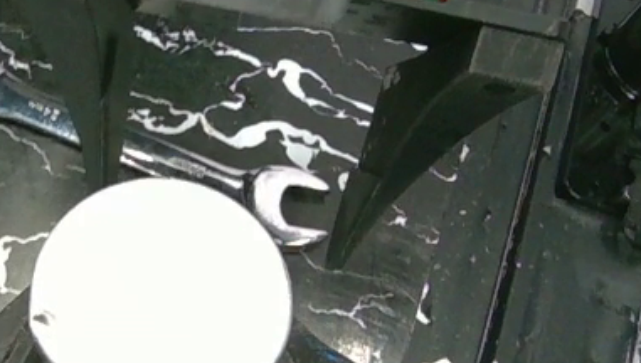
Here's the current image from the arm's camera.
- Which one is farther, camera-wise: the point at column 411, row 111 or the point at column 219, row 279?
- the point at column 411, row 111
- What is the distance between the camera and the point at column 330, row 192, in centimetres?
- 37.7 centimetres
- How far is the point at column 258, row 352 located from the point at column 219, row 279, in centimetres?
- 1.1 centimetres
- How far apart are the point at column 330, row 192 and the point at column 273, row 278 in real space, point to point, in centimetres?
- 27.7 centimetres
- Where along the depth axis is the point at column 258, row 352, counting from the camera, in centimetres?
- 9.5 centimetres
- Depth estimate for the point at column 58, row 353, please. Answer in centimetres.
- 8.9 centimetres
- Estimate how far from the lens the point at column 152, row 266 is. Answer in centimetres.
- 9.7 centimetres
